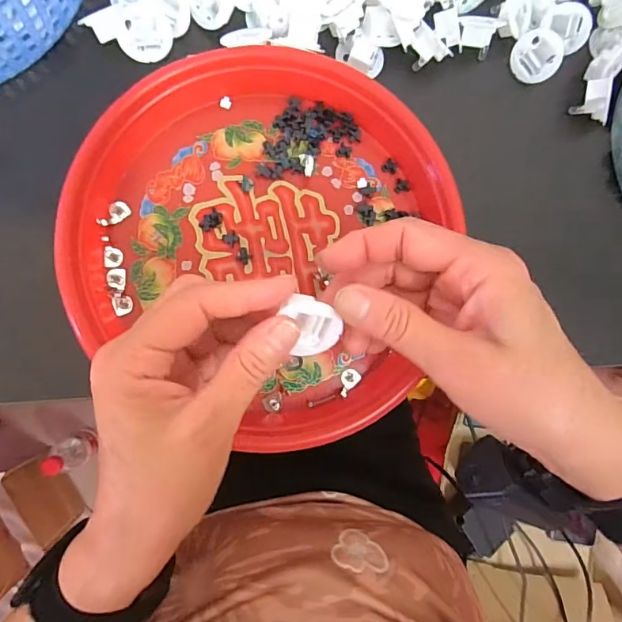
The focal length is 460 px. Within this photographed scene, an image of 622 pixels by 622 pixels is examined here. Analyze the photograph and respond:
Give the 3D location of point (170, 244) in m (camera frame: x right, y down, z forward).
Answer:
(-0.090, -0.042, 0.292)

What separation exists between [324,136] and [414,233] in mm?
138

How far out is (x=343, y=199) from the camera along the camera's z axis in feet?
1.005

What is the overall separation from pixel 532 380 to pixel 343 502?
222 millimetres

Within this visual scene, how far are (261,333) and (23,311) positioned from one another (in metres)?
0.235

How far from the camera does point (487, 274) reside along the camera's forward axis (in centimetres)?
18.6

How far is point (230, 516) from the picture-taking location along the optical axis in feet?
1.042

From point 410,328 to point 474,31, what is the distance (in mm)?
250

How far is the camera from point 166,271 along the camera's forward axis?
0.290 metres

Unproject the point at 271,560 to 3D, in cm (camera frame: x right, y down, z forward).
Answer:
(-2.5, 15.8, 28.9)

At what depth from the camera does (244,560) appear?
28.7 centimetres

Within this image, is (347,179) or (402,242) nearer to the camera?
(402,242)

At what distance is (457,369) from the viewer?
0.596 ft

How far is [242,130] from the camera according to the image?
30.3 centimetres

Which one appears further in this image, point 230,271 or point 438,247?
point 230,271

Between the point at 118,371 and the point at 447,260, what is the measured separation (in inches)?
5.66

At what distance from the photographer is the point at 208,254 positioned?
0.964ft

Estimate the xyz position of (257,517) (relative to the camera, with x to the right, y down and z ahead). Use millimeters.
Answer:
(-37, 144, 318)

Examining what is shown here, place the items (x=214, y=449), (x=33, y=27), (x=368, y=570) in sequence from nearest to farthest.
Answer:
(x=214, y=449) → (x=33, y=27) → (x=368, y=570)

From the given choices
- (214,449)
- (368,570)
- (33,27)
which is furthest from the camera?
(368,570)

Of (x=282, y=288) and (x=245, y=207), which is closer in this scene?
(x=282, y=288)

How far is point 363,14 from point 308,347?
0.231 m

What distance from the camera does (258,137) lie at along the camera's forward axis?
30.2cm
